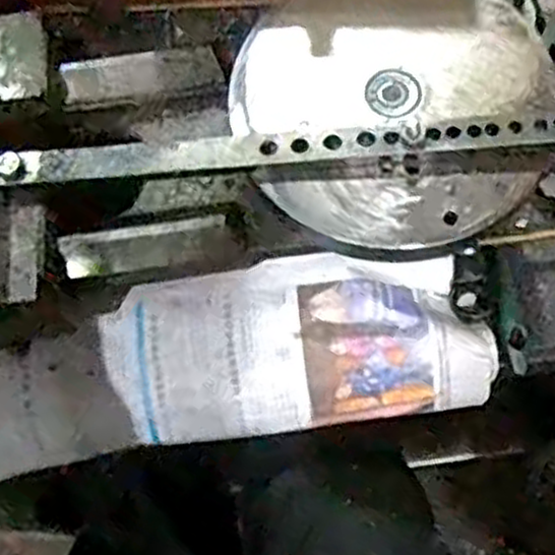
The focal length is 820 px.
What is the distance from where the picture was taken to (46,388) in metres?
0.556

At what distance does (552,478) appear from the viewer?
119.5 cm

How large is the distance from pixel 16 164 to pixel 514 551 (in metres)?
0.969

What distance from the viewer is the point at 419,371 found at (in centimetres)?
53.2

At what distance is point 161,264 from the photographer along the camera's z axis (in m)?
0.480

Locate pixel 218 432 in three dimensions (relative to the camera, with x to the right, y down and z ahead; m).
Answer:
(-0.039, 0.102, 0.558)

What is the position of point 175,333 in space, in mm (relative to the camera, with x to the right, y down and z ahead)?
(-67, 37, 548)

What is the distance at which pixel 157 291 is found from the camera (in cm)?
54.6

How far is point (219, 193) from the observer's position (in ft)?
1.641

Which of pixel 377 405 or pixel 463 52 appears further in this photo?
pixel 377 405

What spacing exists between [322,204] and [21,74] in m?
0.209

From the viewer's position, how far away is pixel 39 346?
1.815 ft

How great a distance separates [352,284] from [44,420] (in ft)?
0.726

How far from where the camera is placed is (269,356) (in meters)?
0.544

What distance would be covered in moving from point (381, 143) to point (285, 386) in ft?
0.608

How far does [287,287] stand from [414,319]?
0.086 m

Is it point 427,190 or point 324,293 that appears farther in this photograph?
point 324,293

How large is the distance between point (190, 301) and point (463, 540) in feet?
2.630

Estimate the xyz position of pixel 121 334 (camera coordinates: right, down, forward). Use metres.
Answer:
(-0.103, 0.037, 0.552)

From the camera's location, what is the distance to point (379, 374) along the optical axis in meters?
0.535

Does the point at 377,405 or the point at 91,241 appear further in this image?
the point at 377,405
